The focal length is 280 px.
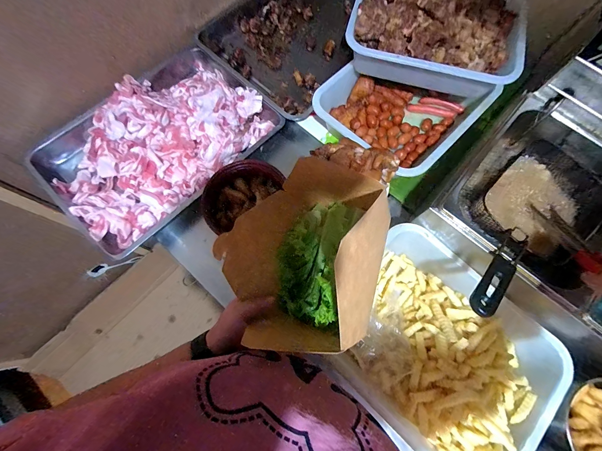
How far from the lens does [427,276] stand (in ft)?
1.883

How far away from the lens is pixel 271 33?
777mm

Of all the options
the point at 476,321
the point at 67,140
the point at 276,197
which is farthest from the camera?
the point at 67,140

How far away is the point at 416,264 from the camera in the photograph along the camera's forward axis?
1.937ft

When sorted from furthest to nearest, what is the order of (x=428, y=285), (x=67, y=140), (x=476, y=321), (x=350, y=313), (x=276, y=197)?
(x=67, y=140)
(x=428, y=285)
(x=476, y=321)
(x=276, y=197)
(x=350, y=313)

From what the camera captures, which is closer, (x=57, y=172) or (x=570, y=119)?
(x=570, y=119)

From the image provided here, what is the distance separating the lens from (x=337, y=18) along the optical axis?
0.782 meters

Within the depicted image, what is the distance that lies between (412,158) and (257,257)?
476 millimetres

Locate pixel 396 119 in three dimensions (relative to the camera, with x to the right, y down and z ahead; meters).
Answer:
(0.233, -0.258, 0.677)

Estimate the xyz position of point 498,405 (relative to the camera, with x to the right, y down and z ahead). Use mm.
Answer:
(341, 310, 479)

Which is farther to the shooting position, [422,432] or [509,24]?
[509,24]

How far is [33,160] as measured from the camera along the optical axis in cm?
62.4

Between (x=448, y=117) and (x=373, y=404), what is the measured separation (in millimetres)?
660

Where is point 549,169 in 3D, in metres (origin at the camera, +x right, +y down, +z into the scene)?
(0.521, -0.117, 0.583)

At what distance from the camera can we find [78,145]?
68.1 centimetres

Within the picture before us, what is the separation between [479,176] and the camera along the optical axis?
1.900ft

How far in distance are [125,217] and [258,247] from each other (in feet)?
1.240

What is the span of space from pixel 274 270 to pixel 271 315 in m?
0.060

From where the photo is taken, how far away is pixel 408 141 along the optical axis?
2.197 ft

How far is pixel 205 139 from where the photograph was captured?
620 millimetres

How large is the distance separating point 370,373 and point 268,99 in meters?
0.625

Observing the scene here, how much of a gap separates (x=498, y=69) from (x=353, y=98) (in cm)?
29.7

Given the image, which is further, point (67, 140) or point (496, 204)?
point (67, 140)
